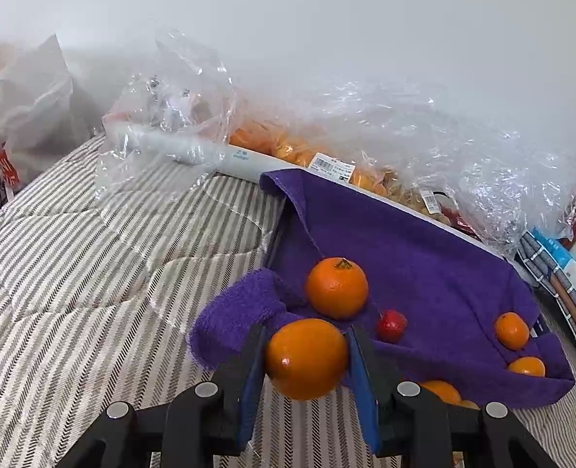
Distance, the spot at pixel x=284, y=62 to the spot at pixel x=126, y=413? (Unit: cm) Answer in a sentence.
The distance separating the spot at pixel x=284, y=62 and the spot at pixel x=126, y=413 is roughly 45.5 centimetres.
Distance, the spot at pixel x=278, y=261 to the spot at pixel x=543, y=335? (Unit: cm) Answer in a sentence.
The distance separating the spot at pixel x=278, y=261 and the spot at pixel x=543, y=335 is roughly 31.6 centimetres.
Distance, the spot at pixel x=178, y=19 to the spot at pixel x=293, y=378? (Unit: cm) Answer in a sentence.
The distance separating the spot at pixel x=178, y=19 and the spot at pixel x=293, y=378 is roughly 49.6 centimetres.
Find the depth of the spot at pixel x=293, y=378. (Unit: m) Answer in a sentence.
The spot at pixel x=293, y=378 is at a depth of 0.098 metres.
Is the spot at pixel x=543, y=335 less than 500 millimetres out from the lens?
Yes.
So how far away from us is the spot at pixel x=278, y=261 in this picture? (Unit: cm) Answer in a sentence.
The z-distance from the camera to the spot at pixel x=278, y=261 is 22.9 centimetres.
